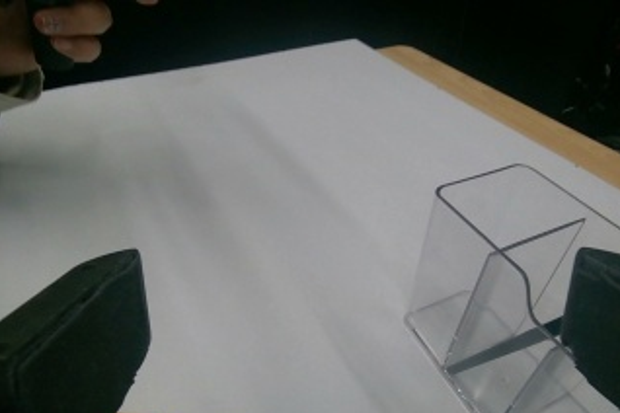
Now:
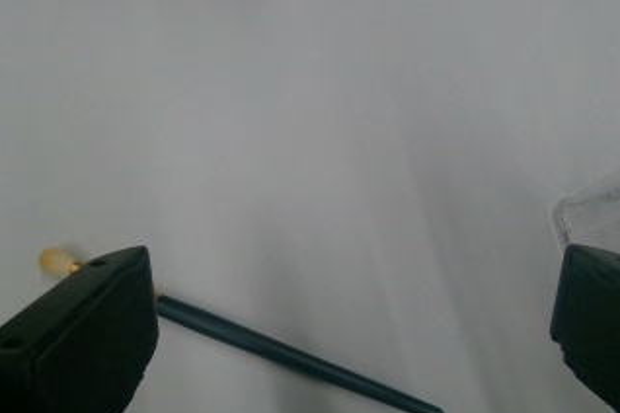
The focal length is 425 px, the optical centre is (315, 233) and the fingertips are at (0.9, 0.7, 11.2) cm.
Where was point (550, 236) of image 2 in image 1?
[407, 335]
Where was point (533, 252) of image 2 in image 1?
[400, 345]
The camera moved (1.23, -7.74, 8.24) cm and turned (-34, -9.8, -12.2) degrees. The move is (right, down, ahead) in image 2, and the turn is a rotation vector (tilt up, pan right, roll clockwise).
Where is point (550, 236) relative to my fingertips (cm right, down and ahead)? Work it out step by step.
In image 1: (407, 335)
Lens distortion: small
With the camera's turn undone = (407, 335) rotated by (34, 9.8, 12.2) degrees = (494, 102)
Shift in y = 102 - 236 = -134 px
Pixels from centre = 102 - 233 = -131 px
Depth = (focal length * move down - pixels from centre * move ahead) / shift = (425 * (-7.74) - (-131) * 8.24) / (-134) = (-3289.5 - (-1079.44)) / (-134) = -2210.06 / (-134) = 16.5 cm
Right of the camera = (x - centre x) * depth / focal length = (550 - 315) * 16.5 / 425 = 9.1 cm
Down from the camera = (y - centre y) * depth / focal length = (236 - 233) * 16.5 / 425 = 0.1 cm
Offset = (right, down, depth) - fingertips = (9.1, 0.1, 16.5) - (0.9, 0.7, 11.2) = (8.2, -0.6, 5.3) cm
Would closing now pinch that exact spot? no
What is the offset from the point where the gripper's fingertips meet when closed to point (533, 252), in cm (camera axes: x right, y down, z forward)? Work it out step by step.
In image 1: (400, 345)
Lens distortion: small
With the camera's turn undone = (400, 345) rotated by (34, 9.8, 12.2) degrees = (483, 111)
Shift in y = 111 - 252 = -141 px
Pixels from centre = 111 - 233 = -122 px
Depth = (focal length * move down - pixels from centre * move ahead) / shift = (425 * (-7.74) - (-122) * 8.24) / (-141) = (-3289.5 - (-1005.28)) / (-141) = -2284.22 / (-141) = 16.2 cm
Right of the camera = (x - centre x) * depth / focal length = (533 - 315) * 16.2 / 425 = 8.3 cm
Down from the camera = (y - centre y) * depth / focal length = (252 - 233) * 16.2 / 425 = 0.7 cm
Offset = (right, down, depth) - fingertips = (8.3, 0.7, 16.2) - (0.9, 0.7, 11.2) = (7.4, 0.0, 5.0) cm
Would closing now pinch that exact spot? no
